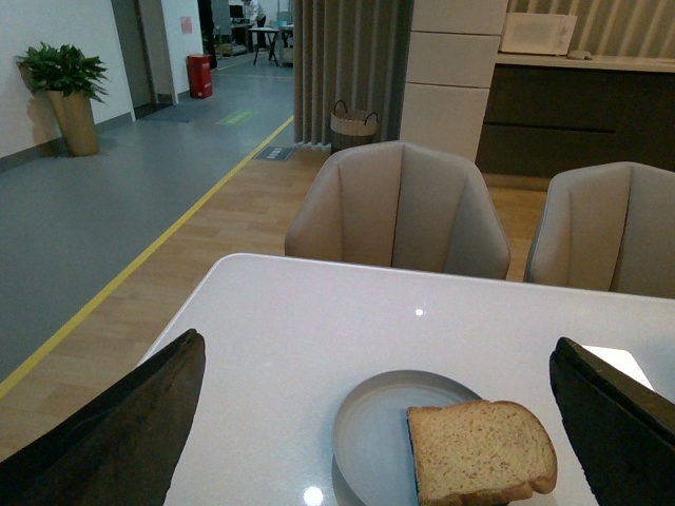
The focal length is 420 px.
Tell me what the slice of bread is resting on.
The slice of bread is resting on a round grey plate.
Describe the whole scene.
A white table with a plate and a slice of bread is in the foreground, with two dark gripper fingers reaching in from the sides. Two beige padded chairs stand on the far side of the table, in front of cabinets and a curtain. On the left, a yellow line separates the wood-look floor from a grey-blue walkway with a potted plant and a red box, and a person is partly visible near desks in the background.
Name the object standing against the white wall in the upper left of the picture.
It is a leafy green plant in a tall tan pot.
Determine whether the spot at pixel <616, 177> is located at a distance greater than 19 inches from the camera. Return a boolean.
true
